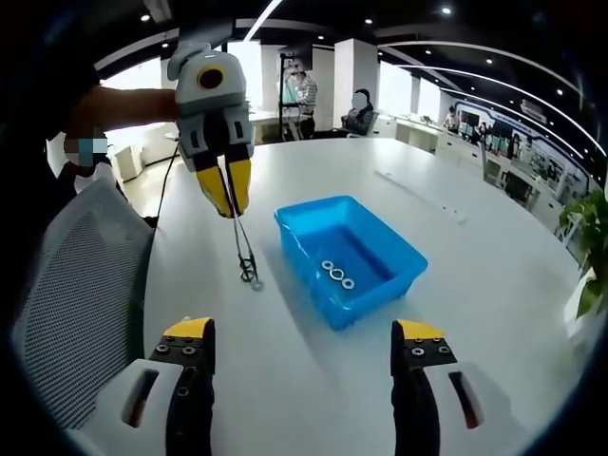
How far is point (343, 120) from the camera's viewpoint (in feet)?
7.25

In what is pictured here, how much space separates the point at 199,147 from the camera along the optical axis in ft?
0.52

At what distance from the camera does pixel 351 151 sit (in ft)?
2.40

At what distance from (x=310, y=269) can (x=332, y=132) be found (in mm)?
2431

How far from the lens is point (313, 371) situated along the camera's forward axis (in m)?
0.15

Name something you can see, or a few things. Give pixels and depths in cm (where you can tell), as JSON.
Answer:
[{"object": "table washers", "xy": [255, 284], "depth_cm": 22.9}, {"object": "tweezers", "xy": [243, 237], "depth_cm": 30.3}, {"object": "container", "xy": [380, 286]}]

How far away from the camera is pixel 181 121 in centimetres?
15.9

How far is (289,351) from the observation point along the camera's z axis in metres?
0.17

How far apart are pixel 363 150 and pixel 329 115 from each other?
13.172ft

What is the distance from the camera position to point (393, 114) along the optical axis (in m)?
4.08

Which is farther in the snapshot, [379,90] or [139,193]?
[379,90]

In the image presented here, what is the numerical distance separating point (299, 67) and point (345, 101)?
2676 millimetres

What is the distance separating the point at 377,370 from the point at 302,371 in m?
0.07

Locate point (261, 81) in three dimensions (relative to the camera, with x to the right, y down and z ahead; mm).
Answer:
(-888, -3032, 3122)

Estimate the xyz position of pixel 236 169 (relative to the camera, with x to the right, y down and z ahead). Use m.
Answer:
(-0.061, -0.055, 0.162)

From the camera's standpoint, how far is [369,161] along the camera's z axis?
63.4 cm

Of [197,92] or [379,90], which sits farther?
[379,90]

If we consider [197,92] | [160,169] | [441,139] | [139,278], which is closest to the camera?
[197,92]
